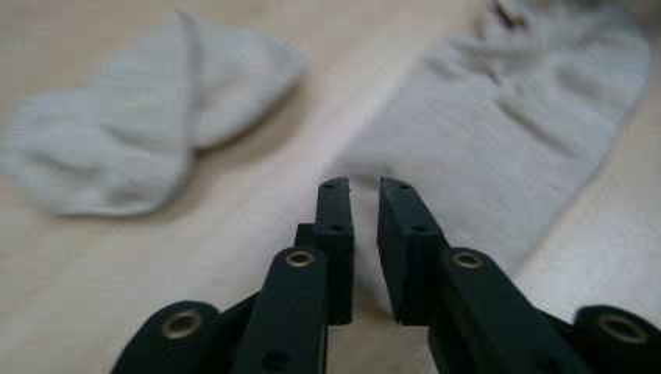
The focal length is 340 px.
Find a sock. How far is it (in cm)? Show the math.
Position in the image: (491, 131)
Edge pixels: (407, 80), (563, 205)
Span in pixels = √((563 − 407)² + (205 − 80)²) = 200 px
Physical span ≈ 8.4 cm
Depth = focal length × physical span ÷ span in pixels = 340 × 8.4 ÷ 200 = 14.3 cm
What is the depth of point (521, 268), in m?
0.118
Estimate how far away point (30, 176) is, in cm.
13.8
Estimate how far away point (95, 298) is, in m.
0.117
